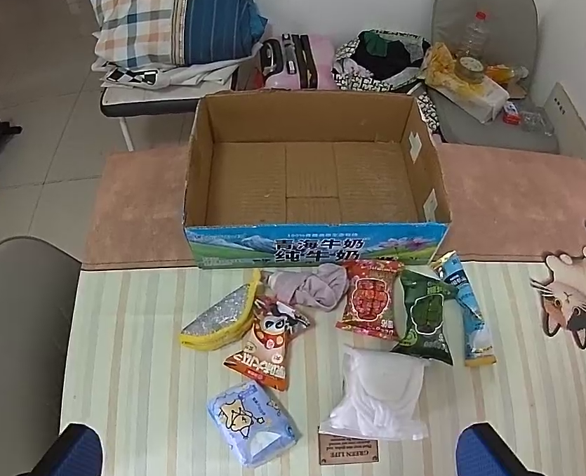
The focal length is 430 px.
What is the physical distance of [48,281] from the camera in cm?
55.6

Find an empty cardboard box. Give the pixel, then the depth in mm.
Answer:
[314,181], 663 mm

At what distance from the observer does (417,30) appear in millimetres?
1275

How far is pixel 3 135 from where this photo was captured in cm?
174.4

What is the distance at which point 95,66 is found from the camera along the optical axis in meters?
1.246

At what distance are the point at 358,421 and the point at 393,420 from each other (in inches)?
1.52

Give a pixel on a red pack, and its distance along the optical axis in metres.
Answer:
[370, 300], 0.539 metres

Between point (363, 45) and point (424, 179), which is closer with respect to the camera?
point (424, 179)

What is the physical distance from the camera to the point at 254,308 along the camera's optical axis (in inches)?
20.94

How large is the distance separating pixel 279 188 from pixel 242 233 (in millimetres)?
172

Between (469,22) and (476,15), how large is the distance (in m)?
0.032

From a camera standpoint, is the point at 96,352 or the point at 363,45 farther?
the point at 363,45

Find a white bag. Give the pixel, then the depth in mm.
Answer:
(377, 395), 449 mm

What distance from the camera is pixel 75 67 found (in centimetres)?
207.3

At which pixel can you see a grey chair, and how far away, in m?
(9, 342), 0.460 m

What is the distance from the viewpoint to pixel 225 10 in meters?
1.125

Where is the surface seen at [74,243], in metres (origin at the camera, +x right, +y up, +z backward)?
(-0.801, 0.000, -1.466)

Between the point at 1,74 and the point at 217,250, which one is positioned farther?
the point at 1,74

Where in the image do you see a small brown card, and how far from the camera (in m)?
(349, 449), 0.470 m

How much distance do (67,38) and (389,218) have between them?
255.8cm

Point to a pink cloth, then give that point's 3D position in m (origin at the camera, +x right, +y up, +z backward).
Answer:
(318, 286), at (0.031, -0.060, -0.539)

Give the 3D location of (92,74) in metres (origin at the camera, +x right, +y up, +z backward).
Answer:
(-1.040, 0.901, -2.021)

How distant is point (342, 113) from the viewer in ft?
2.181
